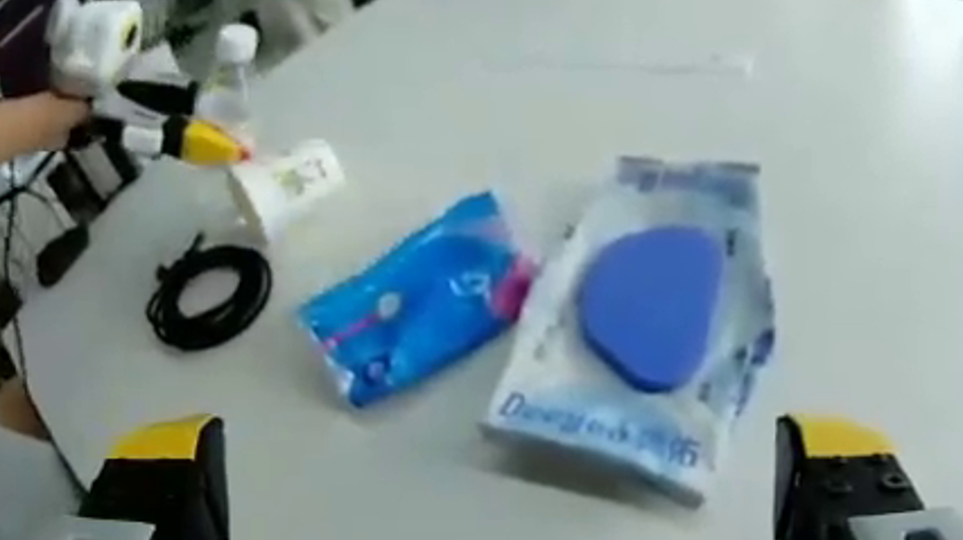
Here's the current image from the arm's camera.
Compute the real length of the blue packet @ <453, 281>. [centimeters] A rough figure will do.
12
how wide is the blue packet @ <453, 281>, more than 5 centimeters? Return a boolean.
True
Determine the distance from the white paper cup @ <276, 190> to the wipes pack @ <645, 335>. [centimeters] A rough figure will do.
27
